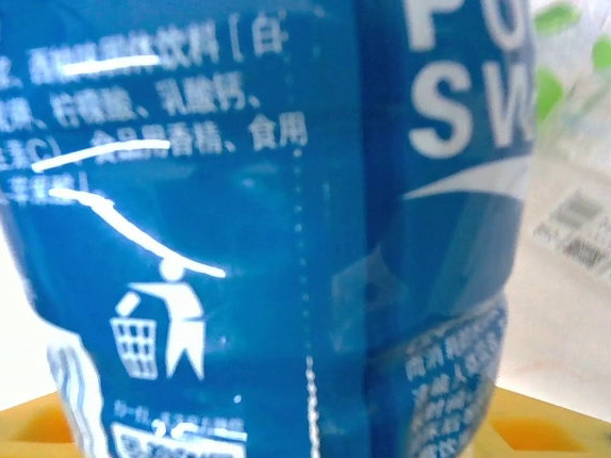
Operator: How far does the spot at pixel x=609, y=326 lie from the point of view of this shot?
(1) 7.1 centimetres
(2) 12.5 centimetres
(3) 4.0 centimetres
(4) 22.1 centimetres
Robot: 4
Operator: need distance the spot at pixel x=556, y=386 to the spot at pixel x=21, y=350
(1) 33.4 centimetres
(2) 60.6 centimetres
(3) 109.8 centimetres
(4) 18.4 centimetres
Robot: 1
Operator: Estimate the camera's range to the spot at pixel x=534, y=429.
(1) 6.8 centimetres
(2) 2.2 centimetres
(3) 3.9 centimetres
(4) 11.9 centimetres
Robot: 1
